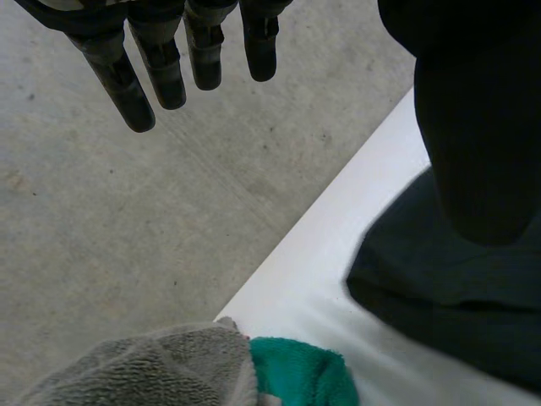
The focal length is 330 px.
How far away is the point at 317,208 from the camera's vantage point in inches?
25.45

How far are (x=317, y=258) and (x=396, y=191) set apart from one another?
0.140 meters

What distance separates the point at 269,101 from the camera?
0.672 m

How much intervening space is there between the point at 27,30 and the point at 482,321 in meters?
0.733

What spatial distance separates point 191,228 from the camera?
2.030 ft

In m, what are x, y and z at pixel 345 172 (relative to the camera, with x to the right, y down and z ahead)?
(0.150, -0.067, 0.676)

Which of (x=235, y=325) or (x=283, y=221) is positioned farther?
(x=283, y=221)

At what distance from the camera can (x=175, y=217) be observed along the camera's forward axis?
61.0 centimetres

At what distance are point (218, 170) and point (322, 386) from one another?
1.525ft

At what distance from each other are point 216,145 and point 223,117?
0.192 ft

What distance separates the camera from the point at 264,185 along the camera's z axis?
664 mm

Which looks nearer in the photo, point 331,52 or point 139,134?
point 139,134

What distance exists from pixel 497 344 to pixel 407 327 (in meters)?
0.067

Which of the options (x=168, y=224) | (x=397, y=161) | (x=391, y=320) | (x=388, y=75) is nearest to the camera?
(x=391, y=320)

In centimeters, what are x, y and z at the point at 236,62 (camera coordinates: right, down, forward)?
(-6.9, -28.4, 65.3)

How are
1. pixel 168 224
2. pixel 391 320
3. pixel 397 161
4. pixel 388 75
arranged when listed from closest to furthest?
pixel 391 320
pixel 397 161
pixel 168 224
pixel 388 75

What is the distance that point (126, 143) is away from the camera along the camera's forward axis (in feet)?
1.929

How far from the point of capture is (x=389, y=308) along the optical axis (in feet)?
0.931

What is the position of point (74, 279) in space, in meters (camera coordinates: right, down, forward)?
(-0.333, 0.125, 0.558)

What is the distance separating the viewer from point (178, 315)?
60.7 centimetres

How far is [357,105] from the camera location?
28.94 inches

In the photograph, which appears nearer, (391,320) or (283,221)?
(391,320)

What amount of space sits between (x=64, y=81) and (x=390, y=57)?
2.210 ft
